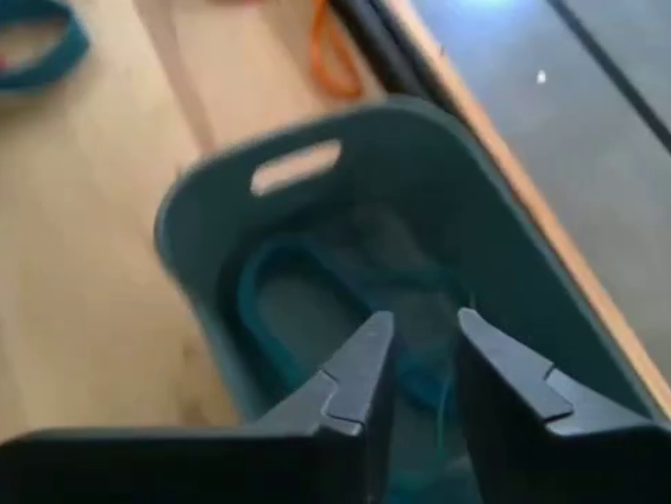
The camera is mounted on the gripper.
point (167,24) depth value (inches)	9.2
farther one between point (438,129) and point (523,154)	point (523,154)
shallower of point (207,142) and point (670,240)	point (207,142)
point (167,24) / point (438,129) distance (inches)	6.3
